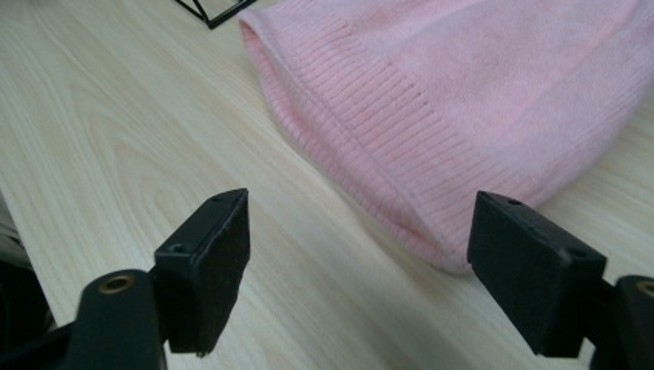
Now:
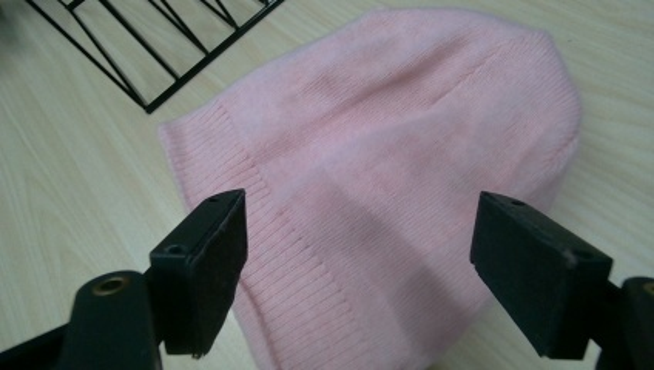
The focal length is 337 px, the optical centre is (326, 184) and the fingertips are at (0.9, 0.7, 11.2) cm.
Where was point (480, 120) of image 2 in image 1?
out of view
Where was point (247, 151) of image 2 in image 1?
[345, 19]
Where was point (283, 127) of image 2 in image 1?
[379, 2]
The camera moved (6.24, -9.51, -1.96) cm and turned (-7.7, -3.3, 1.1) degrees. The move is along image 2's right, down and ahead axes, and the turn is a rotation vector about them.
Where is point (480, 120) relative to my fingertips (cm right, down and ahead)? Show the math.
Same point in image 1: out of view, so can't triangulate
Depth ≈ 16.4 cm
Right of the camera = (x - centre x) * depth / focal length = (480 - 326) * 16.4 / 337 = 7.5 cm
Down from the camera = (y - centre y) * depth / focal length = (120 - 184) * 16.4 / 337 = -3.1 cm
From the fingertips = (right, down, depth) - fingertips = (7.5, -3.1, 16.4) - (0.9, 0.7, 11.2) = (6.6, -3.8, 5.2) cm
Between the fingers? no
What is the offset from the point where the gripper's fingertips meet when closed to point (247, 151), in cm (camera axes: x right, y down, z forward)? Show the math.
Same point in image 1: (345, 19)
Lens distortion: small
With the camera's turn undone = (345, 19) rotated by (7.7, 3.3, -1.1) degrees = (363, -43)
Disparity in y = -43 - 151 = -194 px
Pixels from centre = -43 - 184 = -227 px
Depth = (focal length * move down - pixels from centre * move ahead) / disparity = (337 * (-9.51) - (-227) * (-1.96)) / (-194) = (-3204.87 - 444.92) / (-194) = -3649.79 / (-194) = 18.8 cm
Right of the camera = (x - centre x) * depth / focal length = (247 - 326) * 18.8 / 337 = -4.4 cm
Down from the camera = (y - centre y) * depth / focal length = (151 - 184) * 18.8 / 337 = -1.8 cm
From the fingertips = (right, down, depth) - fingertips = (-4.4, -1.8, 18.8) - (0.9, 0.7, 11.2) = (-5.3, -2.5, 7.6) cm
Between the fingers? no
